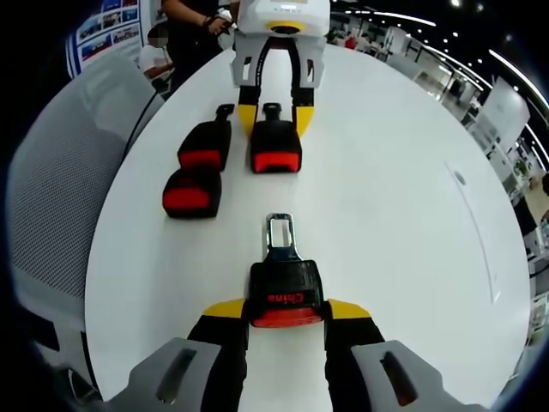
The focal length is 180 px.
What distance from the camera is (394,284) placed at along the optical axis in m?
0.14

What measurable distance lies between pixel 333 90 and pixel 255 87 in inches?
10.22

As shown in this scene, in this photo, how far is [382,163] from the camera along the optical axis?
0.713 feet

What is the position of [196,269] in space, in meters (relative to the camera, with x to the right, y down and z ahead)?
(-0.072, 0.047, 0.138)

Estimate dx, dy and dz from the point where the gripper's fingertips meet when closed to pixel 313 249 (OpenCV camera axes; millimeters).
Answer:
(25, -31, 29)

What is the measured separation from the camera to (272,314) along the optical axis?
103 mm

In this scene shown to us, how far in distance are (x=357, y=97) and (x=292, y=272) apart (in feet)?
1.33

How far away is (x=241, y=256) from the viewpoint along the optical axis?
0.15 meters

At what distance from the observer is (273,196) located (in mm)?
177

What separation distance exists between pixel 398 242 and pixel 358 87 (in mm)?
426

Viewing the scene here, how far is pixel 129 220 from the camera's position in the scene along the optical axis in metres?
0.15

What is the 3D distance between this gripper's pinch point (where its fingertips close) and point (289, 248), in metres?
0.04

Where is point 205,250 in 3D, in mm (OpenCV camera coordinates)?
(-65, 32, 147)

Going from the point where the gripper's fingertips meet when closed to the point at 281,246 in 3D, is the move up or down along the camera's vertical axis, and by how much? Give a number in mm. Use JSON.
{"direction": "up", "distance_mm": 34}

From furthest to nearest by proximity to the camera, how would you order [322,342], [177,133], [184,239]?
[177,133]
[184,239]
[322,342]

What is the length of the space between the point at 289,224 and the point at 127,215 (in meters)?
0.18

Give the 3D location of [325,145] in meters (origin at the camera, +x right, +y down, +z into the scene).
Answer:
(0.059, -0.089, 0.223)

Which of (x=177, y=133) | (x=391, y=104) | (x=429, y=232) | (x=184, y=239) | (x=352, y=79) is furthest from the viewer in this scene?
(x=352, y=79)

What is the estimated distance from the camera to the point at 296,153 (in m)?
0.17

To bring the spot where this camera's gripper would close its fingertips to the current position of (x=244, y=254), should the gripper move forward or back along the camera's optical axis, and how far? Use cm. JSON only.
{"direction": "forward", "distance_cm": 2.3}

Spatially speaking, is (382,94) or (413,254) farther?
(382,94)

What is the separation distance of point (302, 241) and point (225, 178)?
0.10 metres

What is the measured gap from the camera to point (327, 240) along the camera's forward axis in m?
0.16

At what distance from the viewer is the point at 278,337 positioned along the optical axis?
117 mm

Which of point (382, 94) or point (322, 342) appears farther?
point (382, 94)

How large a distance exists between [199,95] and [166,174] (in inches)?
8.81
